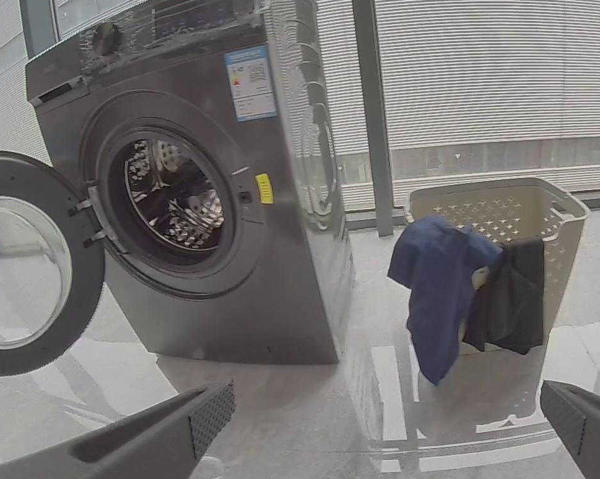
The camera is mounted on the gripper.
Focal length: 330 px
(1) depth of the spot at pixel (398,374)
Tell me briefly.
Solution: Maybe 0.724 meters.
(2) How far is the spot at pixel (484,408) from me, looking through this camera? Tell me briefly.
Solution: 0.574 meters from the camera.
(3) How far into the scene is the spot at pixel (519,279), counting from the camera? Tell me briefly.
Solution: Looks like 0.522 meters.
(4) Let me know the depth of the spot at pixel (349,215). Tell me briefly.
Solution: Roughly 1.399 meters.
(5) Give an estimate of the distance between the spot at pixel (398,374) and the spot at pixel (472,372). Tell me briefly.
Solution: Close to 0.174 meters.
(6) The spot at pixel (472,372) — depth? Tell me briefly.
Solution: Somewhere near 0.659 meters.
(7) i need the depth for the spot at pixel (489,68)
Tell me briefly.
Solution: Roughly 0.990 meters from the viewpoint.
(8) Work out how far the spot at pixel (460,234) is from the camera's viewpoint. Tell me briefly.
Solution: Estimated at 0.511 meters.
